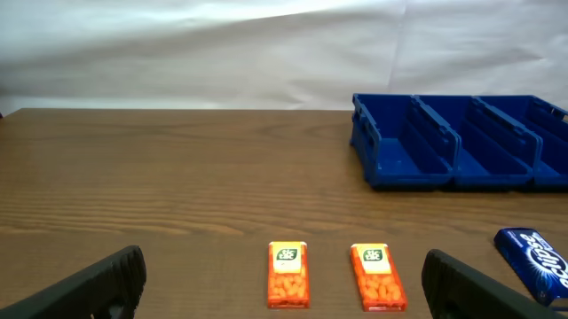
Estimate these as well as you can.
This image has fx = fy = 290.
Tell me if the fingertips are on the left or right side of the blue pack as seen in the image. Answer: left
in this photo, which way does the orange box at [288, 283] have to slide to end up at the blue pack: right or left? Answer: right
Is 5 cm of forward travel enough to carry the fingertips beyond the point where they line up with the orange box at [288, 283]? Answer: no
